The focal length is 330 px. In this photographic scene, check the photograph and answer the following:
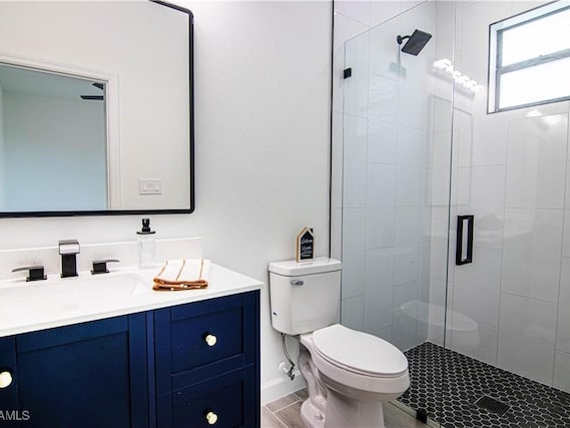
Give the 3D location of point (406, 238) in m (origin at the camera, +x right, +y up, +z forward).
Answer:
(0.85, -0.17, 2.36)

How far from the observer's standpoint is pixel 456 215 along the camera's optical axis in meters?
2.37

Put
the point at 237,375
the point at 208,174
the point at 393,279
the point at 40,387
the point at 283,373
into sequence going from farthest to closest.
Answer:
the point at 393,279 → the point at 283,373 → the point at 208,174 → the point at 237,375 → the point at 40,387

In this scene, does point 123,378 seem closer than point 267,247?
Yes

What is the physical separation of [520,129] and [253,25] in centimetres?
179

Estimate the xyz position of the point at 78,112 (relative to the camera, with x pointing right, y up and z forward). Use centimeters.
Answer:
(-79, 39, 127)

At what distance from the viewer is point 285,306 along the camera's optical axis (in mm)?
1757

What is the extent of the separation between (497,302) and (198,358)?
7.07 feet

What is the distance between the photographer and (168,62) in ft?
4.82

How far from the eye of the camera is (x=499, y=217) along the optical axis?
89.9 inches

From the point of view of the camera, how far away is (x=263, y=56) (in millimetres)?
1794

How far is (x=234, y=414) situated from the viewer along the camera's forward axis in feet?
3.67

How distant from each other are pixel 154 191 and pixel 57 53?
62 cm

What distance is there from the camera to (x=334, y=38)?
6.88ft

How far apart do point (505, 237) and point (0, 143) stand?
2742 mm

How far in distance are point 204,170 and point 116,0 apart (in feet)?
2.51

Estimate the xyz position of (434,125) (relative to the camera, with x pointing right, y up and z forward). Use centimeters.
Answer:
(107, 63, 241)

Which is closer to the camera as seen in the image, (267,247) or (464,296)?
(267,247)

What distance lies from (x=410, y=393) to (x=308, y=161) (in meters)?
1.50

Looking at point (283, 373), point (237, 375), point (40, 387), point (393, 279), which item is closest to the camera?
point (40, 387)

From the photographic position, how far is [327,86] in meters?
2.08

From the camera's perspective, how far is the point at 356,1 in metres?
2.18

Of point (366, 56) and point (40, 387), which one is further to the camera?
point (366, 56)
